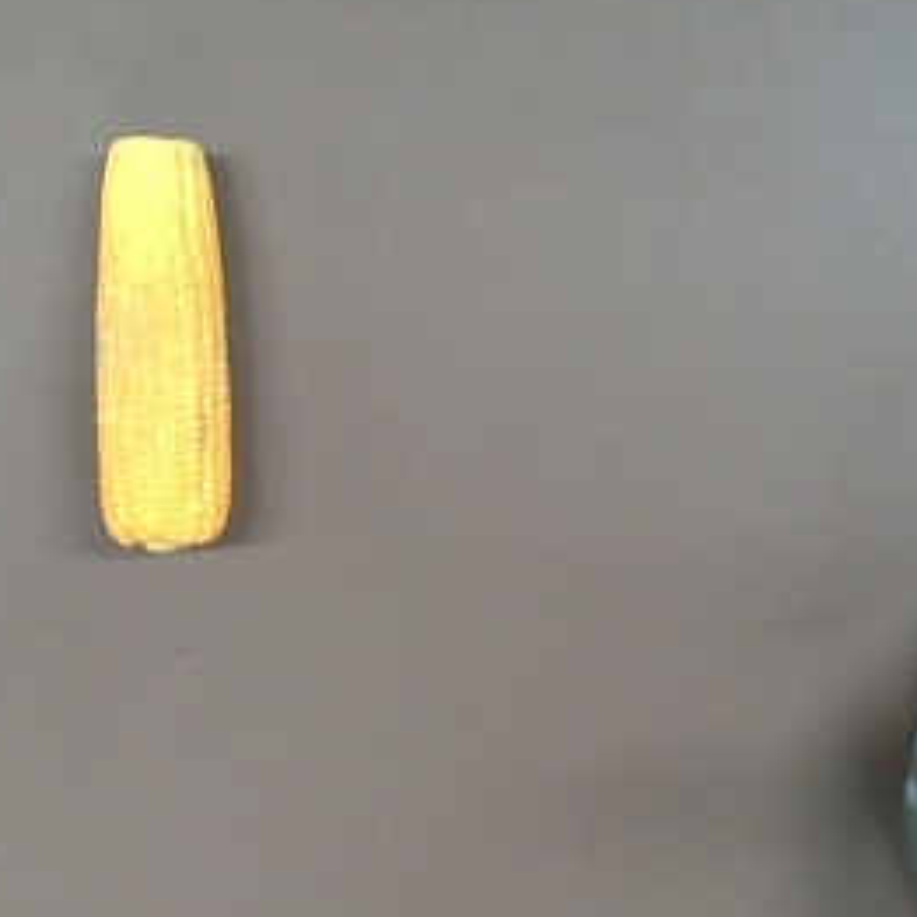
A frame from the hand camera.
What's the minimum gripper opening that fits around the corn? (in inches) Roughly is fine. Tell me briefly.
Somewhere near 2 inches.
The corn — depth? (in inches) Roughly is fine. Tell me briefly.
That's 20 inches.
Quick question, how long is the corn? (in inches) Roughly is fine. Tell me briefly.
6 inches end to end.
